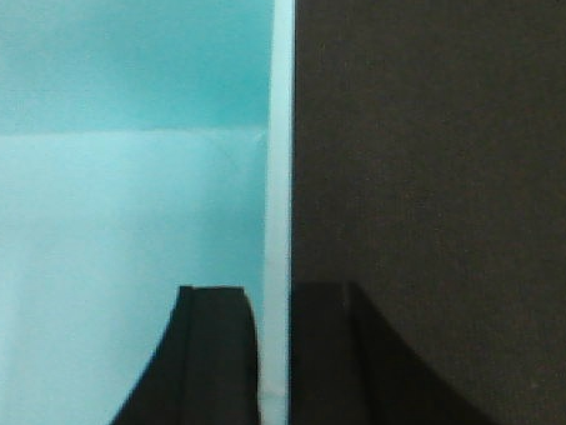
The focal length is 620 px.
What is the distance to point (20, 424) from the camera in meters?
0.21

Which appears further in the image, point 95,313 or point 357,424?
point 95,313

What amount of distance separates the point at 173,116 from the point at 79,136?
1.54 inches

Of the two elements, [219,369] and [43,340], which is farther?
[43,340]

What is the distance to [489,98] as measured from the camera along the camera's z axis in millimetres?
355

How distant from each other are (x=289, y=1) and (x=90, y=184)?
12.2 cm

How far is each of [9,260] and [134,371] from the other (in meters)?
0.06

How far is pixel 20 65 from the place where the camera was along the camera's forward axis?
22.2 cm

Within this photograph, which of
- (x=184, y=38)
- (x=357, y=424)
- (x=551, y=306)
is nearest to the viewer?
(x=357, y=424)

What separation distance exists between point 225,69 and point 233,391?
0.15 metres

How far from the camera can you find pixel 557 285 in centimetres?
31.3

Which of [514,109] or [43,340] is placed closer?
[43,340]

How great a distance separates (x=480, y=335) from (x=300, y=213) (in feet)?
0.36

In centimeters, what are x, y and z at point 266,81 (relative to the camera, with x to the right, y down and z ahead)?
(-0.6, -4.7, 21.9)

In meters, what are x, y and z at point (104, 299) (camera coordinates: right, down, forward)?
(-0.061, 0.030, 0.216)

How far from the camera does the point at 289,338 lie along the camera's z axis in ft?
0.33

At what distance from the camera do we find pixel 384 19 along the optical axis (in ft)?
1.25

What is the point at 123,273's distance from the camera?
0.715 feet

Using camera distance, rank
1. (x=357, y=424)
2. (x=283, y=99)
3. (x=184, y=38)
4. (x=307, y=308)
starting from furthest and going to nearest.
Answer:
(x=184, y=38) → (x=283, y=99) → (x=307, y=308) → (x=357, y=424)

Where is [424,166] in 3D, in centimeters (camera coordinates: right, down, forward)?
(7.9, -2.6, 34.7)

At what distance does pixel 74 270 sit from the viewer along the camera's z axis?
21.8cm

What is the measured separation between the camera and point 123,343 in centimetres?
21.5

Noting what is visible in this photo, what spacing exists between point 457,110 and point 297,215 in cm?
11.1
